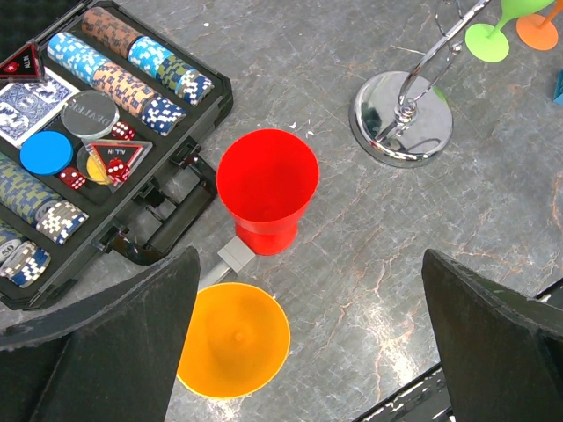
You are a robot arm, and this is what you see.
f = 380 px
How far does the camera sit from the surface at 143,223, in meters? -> 0.446 meters
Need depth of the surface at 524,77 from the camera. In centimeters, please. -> 56.0 centimeters
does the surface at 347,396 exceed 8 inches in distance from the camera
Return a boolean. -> true
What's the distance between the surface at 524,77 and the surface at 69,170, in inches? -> 25.3 inches
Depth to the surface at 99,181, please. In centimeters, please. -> 42.9 centimeters
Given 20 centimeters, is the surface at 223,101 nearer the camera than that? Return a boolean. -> false
